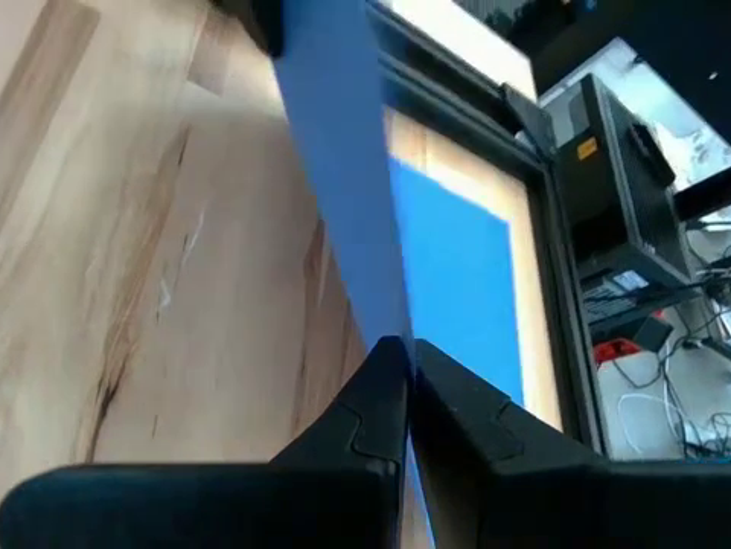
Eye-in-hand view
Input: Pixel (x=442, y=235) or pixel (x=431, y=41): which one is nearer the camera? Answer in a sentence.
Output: I'd say pixel (x=442, y=235).
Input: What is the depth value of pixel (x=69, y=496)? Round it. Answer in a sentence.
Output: The camera is 3 centimetres from pixel (x=69, y=496).
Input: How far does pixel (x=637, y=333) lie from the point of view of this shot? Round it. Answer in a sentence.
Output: It's about 137 centimetres away.
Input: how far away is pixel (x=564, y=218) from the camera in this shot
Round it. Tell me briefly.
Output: Approximately 39 centimetres.
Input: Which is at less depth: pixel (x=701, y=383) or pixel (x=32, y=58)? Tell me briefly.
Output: Looks like pixel (x=32, y=58).
